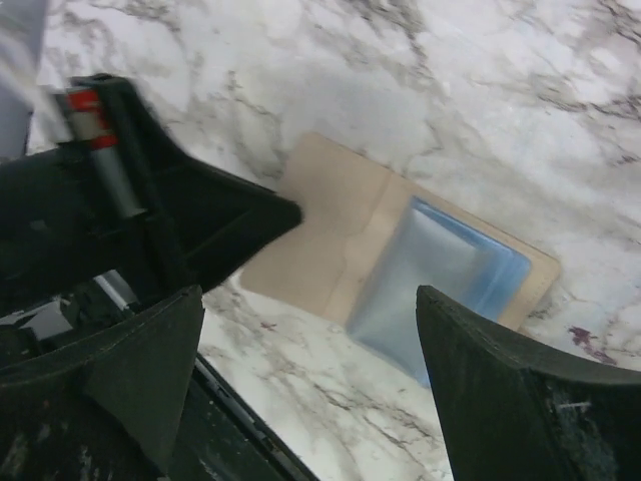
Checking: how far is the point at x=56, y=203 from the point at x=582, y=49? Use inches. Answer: approximately 9.1 in
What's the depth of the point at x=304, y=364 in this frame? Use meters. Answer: approximately 0.286 m
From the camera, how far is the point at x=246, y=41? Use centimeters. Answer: approximately 26.6 cm
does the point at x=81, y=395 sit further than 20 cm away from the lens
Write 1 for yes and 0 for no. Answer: 0
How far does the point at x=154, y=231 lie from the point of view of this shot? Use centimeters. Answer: approximately 16.3 cm
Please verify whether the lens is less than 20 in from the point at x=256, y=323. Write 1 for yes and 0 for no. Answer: 1
